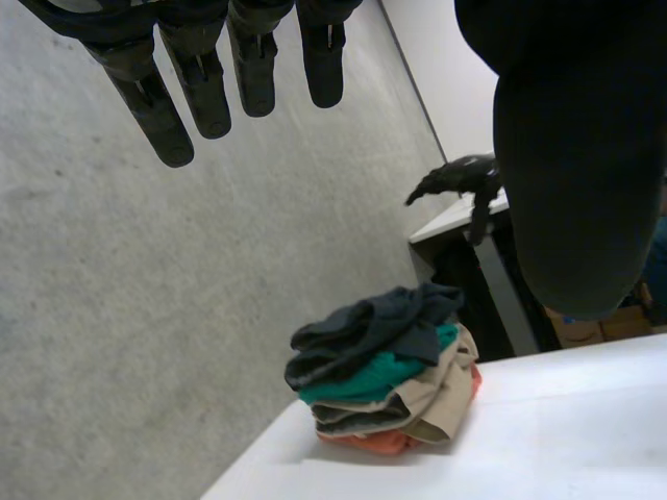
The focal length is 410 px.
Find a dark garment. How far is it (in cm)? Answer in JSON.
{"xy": [394, 322], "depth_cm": 51.7}
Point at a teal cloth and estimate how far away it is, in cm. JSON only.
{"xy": [386, 372], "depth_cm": 52.0}
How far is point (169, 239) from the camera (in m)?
0.80
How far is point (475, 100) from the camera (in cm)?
235.1
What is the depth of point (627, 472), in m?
0.39
